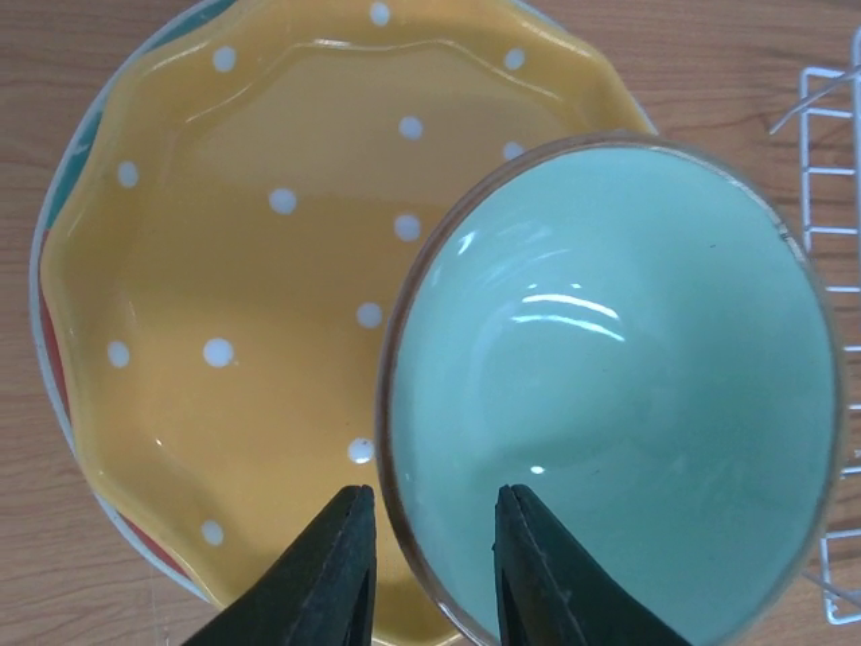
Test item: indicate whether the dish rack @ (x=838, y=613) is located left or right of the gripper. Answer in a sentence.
The answer is right.
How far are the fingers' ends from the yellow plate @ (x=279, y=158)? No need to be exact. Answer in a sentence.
The fingertips are 11 centimeters from the yellow plate @ (x=279, y=158).
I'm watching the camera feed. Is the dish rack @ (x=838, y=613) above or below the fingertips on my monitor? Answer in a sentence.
The dish rack @ (x=838, y=613) appears below the fingertips in the camera image.
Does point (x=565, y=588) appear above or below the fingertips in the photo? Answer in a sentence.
Point (x=565, y=588) appears below the fingertips in the photo.
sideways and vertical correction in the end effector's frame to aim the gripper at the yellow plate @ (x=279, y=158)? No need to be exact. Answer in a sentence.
The alignment correction needed for the yellow plate @ (x=279, y=158) in the end effector's frame is 5 centimeters left and 5 centimeters up.
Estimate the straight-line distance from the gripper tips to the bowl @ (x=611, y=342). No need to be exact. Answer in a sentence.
It's 8 centimeters.
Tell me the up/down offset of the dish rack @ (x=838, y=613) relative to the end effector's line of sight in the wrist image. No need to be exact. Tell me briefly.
Just 19 centimeters down.
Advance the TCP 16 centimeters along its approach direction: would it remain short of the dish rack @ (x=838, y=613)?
no
